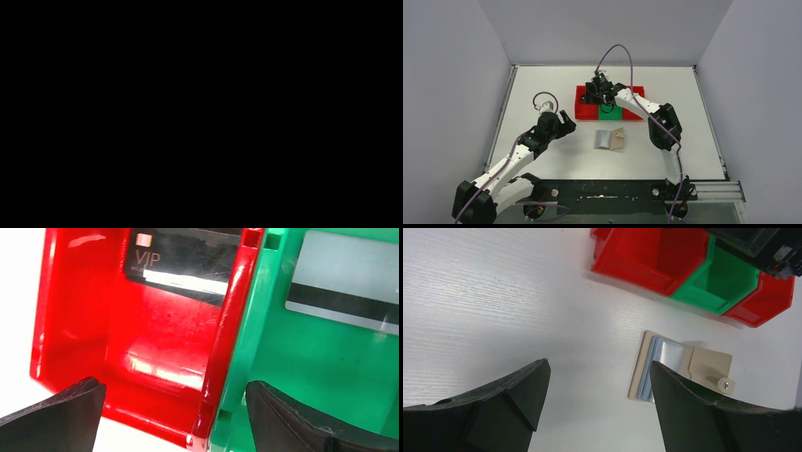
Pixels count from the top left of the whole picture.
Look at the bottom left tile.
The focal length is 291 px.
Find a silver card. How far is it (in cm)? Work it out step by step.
Position in the image: (369, 280)
Edge pixels: (358, 326), (378, 241)
Size in pixels = √((378 − 358)² + (326 − 241)²) = 87 px
Physical size ≈ 5.5 cm
Depth = focal length × physical size / size in pixels = 291 × 5.5 / 87 = 18.4 cm
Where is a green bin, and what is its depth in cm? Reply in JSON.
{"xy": [311, 364], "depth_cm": 20.6}
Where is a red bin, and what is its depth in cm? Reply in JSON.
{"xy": [164, 344], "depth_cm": 22.9}
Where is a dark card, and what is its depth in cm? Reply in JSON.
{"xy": [184, 250], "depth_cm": 21.2}
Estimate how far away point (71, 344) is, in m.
0.21
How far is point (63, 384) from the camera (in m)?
0.21
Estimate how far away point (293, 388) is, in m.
0.21
